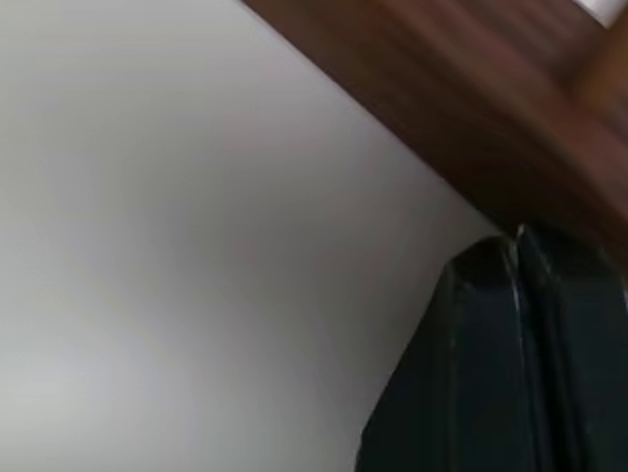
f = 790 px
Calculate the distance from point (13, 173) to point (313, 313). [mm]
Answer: 40 mm
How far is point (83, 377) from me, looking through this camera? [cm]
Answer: 9.3 cm
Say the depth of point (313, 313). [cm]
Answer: 10.0 cm
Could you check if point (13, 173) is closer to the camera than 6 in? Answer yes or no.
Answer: yes
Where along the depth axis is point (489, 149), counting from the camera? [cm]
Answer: 9.8 cm
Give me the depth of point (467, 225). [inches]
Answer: 4.4 in
